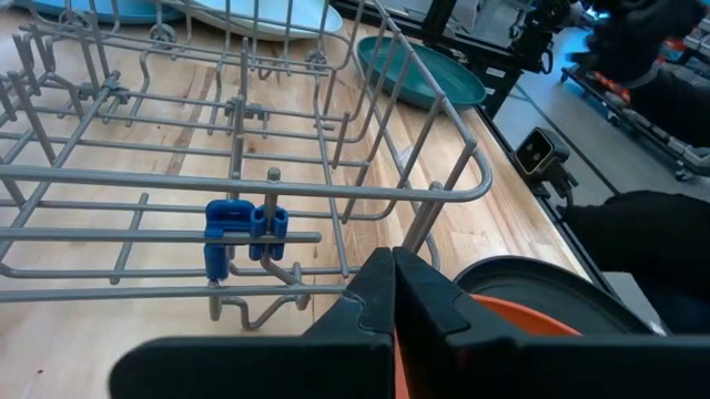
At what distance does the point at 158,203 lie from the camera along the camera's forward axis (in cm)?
24.1

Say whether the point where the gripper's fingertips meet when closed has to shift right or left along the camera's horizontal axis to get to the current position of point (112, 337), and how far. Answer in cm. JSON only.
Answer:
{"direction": "left", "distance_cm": 13.2}

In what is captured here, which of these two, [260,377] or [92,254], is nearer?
[260,377]

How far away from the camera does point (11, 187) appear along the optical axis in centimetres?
18.6

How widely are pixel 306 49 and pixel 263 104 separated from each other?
0.574 feet

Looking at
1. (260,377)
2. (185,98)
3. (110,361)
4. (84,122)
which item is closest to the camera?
(260,377)

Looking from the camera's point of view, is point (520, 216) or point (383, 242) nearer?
point (383, 242)

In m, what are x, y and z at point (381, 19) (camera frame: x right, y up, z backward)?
(0.045, 0.363, -0.707)

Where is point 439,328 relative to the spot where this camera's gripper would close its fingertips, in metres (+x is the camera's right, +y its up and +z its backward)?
(0.004, -0.003, 0.048)

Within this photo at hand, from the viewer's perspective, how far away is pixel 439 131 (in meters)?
0.442

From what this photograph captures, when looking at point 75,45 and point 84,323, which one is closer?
point 84,323

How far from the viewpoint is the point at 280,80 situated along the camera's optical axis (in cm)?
41.2

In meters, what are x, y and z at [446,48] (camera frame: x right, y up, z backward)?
(0.190, 0.332, -0.769)

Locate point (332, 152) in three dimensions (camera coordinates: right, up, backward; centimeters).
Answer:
(-2.5, 4.8, -34.4)

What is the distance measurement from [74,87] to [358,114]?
0.257m

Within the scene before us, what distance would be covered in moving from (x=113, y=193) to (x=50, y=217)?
0.117ft

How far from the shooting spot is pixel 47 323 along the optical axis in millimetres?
173

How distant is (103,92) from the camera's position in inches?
10.62

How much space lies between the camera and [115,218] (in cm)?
22.3

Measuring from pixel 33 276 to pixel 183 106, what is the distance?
7.80 inches

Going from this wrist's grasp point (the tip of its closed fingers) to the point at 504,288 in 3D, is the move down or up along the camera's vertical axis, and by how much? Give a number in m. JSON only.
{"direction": "down", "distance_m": 0.045}

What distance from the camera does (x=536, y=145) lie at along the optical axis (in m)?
0.436

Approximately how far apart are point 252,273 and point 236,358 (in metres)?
0.186

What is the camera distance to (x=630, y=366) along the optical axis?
0.121 feet

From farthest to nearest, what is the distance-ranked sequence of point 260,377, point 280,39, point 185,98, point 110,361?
point 280,39 > point 185,98 > point 110,361 > point 260,377

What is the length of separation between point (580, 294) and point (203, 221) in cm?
29.0

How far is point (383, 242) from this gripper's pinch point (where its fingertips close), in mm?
170
